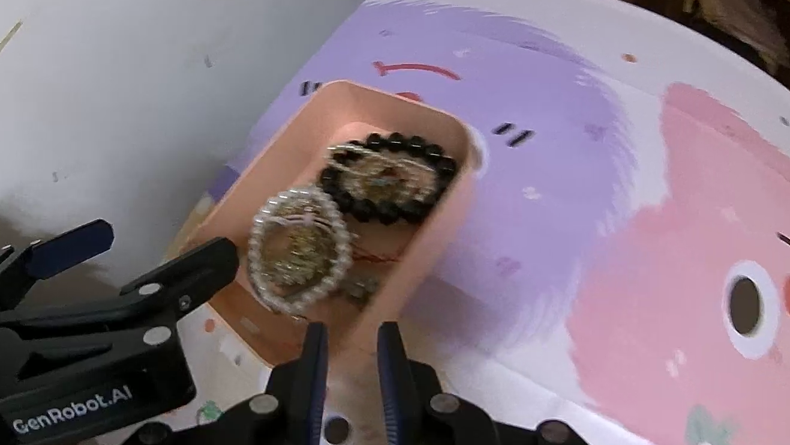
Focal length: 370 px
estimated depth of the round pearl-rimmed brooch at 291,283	23 cm.
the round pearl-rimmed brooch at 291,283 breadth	7 cm.
